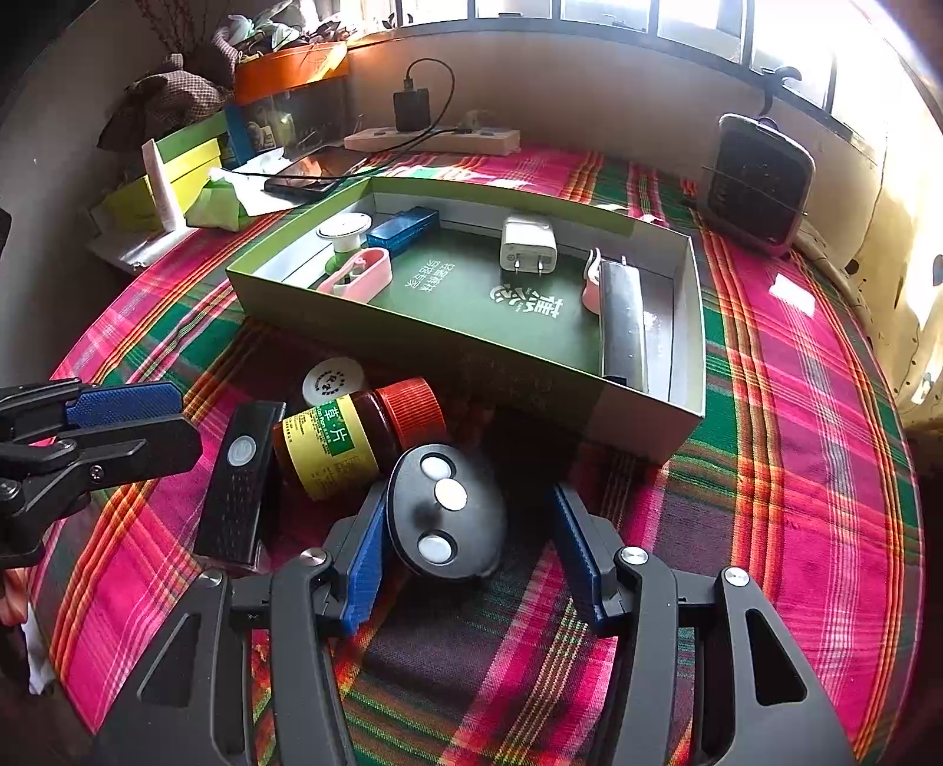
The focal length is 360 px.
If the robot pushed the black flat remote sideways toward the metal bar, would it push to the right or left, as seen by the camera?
right

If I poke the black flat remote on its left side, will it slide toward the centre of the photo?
yes

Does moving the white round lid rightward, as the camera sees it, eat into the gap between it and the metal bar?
yes

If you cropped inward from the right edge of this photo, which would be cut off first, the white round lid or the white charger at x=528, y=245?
the white charger

